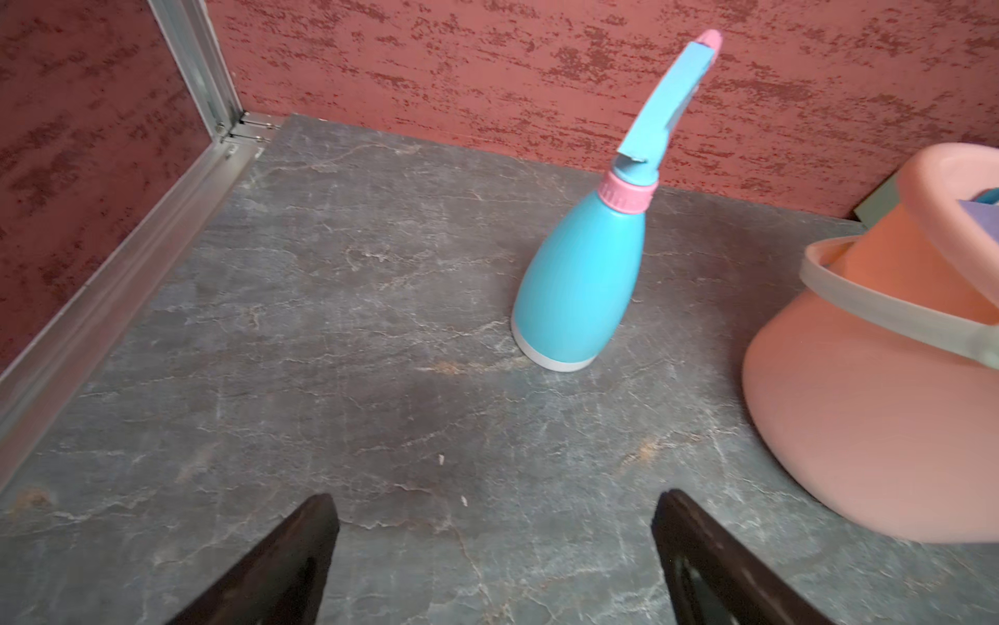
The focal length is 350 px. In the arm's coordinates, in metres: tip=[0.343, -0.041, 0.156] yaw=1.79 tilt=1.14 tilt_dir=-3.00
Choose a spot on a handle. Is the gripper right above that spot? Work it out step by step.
Handle: at (837, 289)
Spot straight below the gripper: (453, 560)
Gap right in the picture ≈ 0.193 m
Gap up in the picture ≈ 0.109 m
Picture right, in the arm's axes = (cos(yaw), sin(yaw)) = (cos(1.79), sin(1.79)) = (-0.217, 0.976)
Picture up, in the arm's axes = (-sin(yaw), cos(yaw)) = (-0.976, -0.217)
Move = gap right × picture right + gap up × picture up = 0.193 × (-0.217, 0.976) + 0.109 × (-0.976, -0.217) = (-0.148, 0.165) m
Goal = tip + move = (0.343, -0.041) + (-0.148, 0.165) = (0.195, 0.124) m
Distance to move = √((-0.148)² + 0.165²) = 0.222 m
Lined up (within 0.02 m)? 0.222 ≥ 0.02, so no
